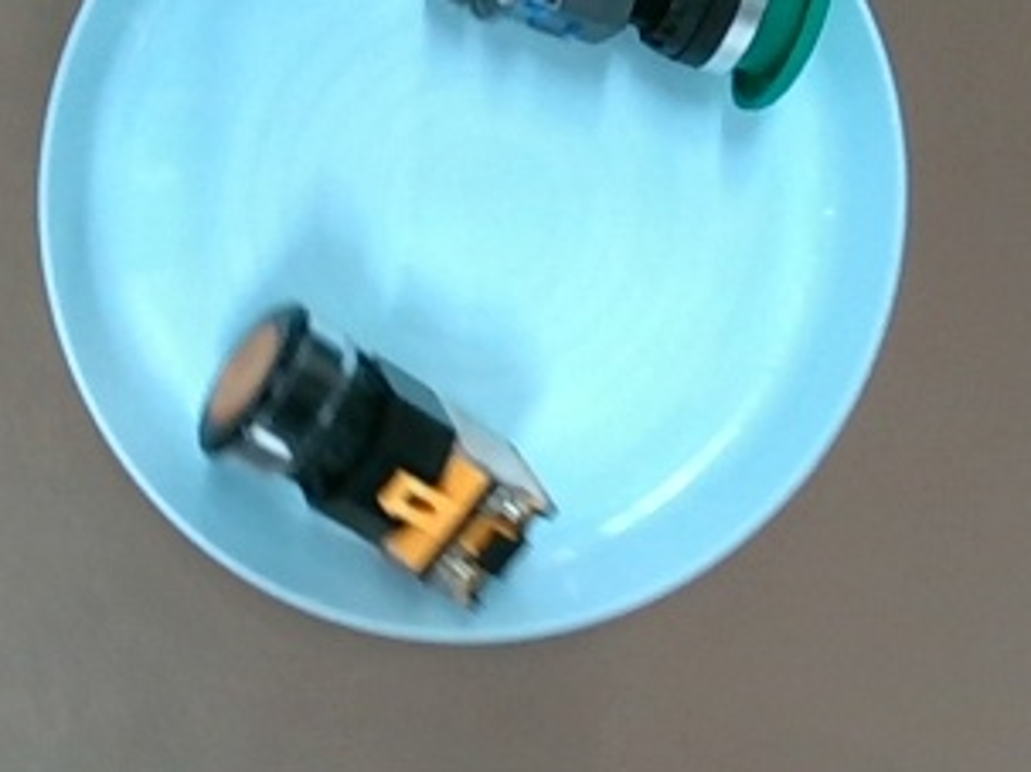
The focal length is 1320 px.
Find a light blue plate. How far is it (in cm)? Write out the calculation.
Location: (634, 270)
Edge pixels: (42, 197), (903, 197)
Apparent size = 903 − 42 = 861 px
Physical size ≈ 18.3 cm
Distance from the camera = focal length × physical size / apparent size = 1320 × 18.3 / 861 = 28.1 cm
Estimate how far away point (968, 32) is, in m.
0.310
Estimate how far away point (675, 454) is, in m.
0.308
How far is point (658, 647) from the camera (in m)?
0.318
